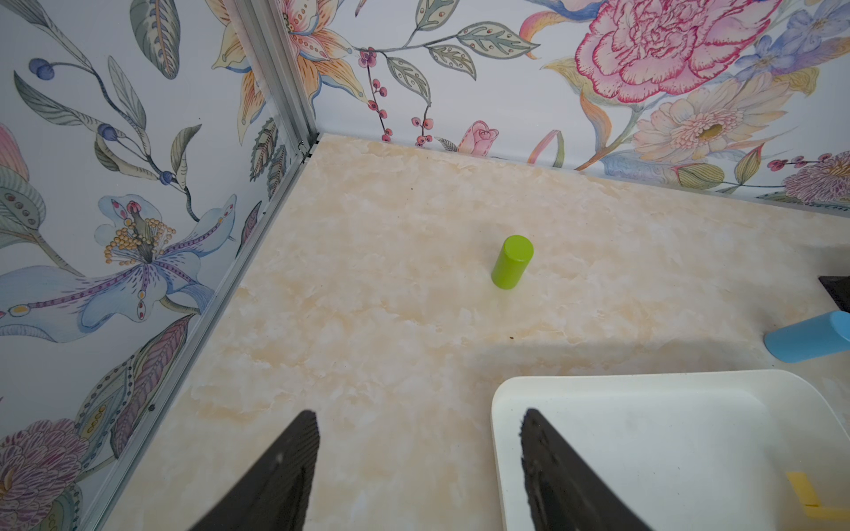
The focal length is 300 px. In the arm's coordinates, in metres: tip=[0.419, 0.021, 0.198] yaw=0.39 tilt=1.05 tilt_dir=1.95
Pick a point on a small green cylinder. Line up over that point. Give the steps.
Small green cylinder: at (518, 249)
Where the gripper would land: (418, 451)
Gap right in the picture: about 0.095 m
Gap up in the picture: about 0.153 m
Picture right, in the arm's axes = (cos(yaw), sin(yaw)) = (cos(0.39), sin(0.39)) = (0.925, 0.380)
Picture up, in the arm's axes = (-sin(yaw), cos(yaw)) = (-0.380, 0.925)
Move = gap right * picture right + gap up * picture up = 0.095 * (0.925, 0.380) + 0.153 * (-0.380, 0.925) = (0.030, 0.178) m
Target = tip + move = (0.419, 0.021) + (0.030, 0.178) = (0.449, 0.199) m
Length of the move = sqrt(0.030^2 + 0.178^2) = 0.181 m
Lined up before the move (within 0.02 m)? 0.181 >= 0.02, so no
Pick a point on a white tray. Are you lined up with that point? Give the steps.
White tray: at (692, 443)
Where the gripper would land: (418, 451)
Gap right in the picture: about 0.235 m
Gap up in the picture: about 0.004 m
Picture right, in the arm's axes = (cos(yaw), sin(yaw)) = (cos(0.39), sin(0.39)) = (0.925, 0.380)
Picture up, in the arm's axes = (-sin(yaw), cos(yaw)) = (-0.380, 0.925)
Move = gap right * picture right + gap up * picture up = 0.235 * (0.925, 0.380) + 0.004 * (-0.380, 0.925) = (0.216, 0.093) m
Target = tip + move = (0.419, 0.021) + (0.216, 0.093) = (0.635, 0.114) m
Length of the move = sqrt(0.216^2 + 0.093^2) = 0.235 m
Lined up (within 0.02 m)? 0.235 >= 0.02, so no
